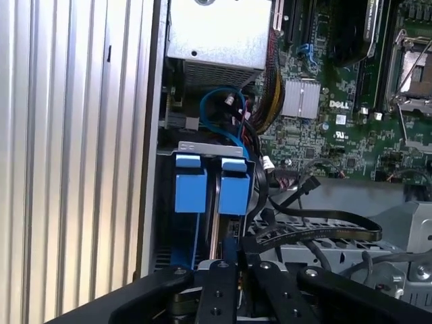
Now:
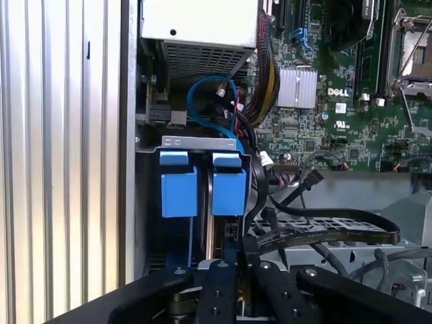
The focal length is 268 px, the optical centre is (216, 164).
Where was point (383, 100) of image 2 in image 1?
[380, 114]
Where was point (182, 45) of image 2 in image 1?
[201, 64]
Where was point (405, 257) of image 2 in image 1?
[389, 260]
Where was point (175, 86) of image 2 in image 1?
[189, 92]
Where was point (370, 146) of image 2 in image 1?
[367, 156]
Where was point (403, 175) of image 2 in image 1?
[396, 185]
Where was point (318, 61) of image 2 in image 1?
[322, 75]
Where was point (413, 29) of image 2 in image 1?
[413, 49]
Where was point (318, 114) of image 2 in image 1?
[320, 124]
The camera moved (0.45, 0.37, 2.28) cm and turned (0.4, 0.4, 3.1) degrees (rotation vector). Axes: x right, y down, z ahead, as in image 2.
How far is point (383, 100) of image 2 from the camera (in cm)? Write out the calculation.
Same point in image 1: (380, 114)
Lens distortion: small
Corrected for the turn = (380, 114) rotated by (-0.4, -0.4, -3.1) degrees = (374, 107)
Shift in x = 374 - 383 = -9 px, too small to triangulate
Estimated depth ≈ 29.6 cm
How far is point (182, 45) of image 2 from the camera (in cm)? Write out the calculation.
Same point in image 1: (201, 64)
Lens distortion: small
Corrected for the turn = (201, 64) rotated by (-0.4, -0.4, -3.1) degrees = (194, 67)
Shift in y = 67 - 45 = 22 px
Pixels from centre = 67 - 164 = -97 px
Depth = (focal length * move down - pixels from centre * move ahead) / shift = (268 * 0.37 - (-97) * 2.28) / 22 = (99.16 - (-221.16)) / 22 = 320.32 / 22 = 14.6 cm
